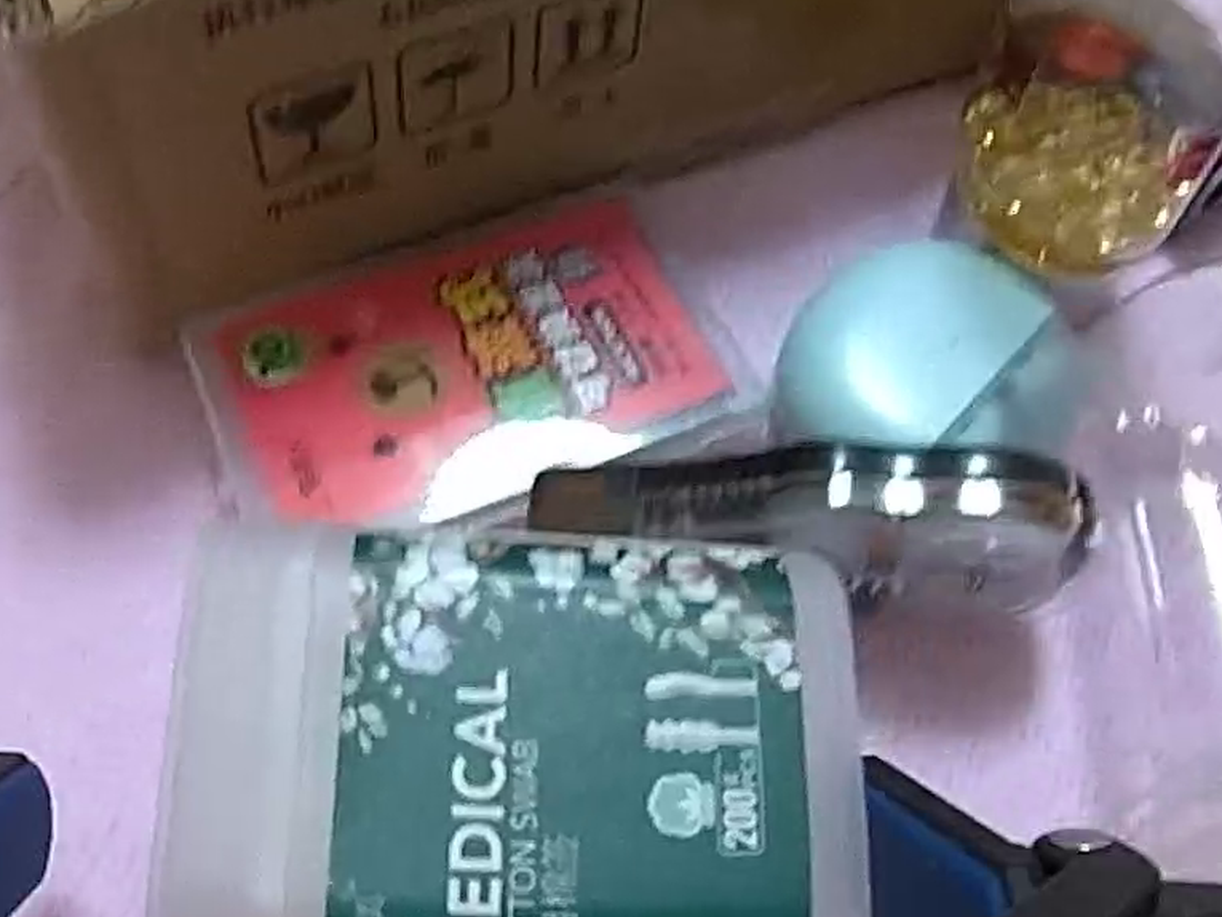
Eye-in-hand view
If this photo were flipped left to right, would the capsule jar appear to the left or right of the card at pixel <468, 371>? left
Seen from the camera, is the motion left or right when the hand shifts sideways from where the card at pixel <468, 371> is to where the capsule jar is? right
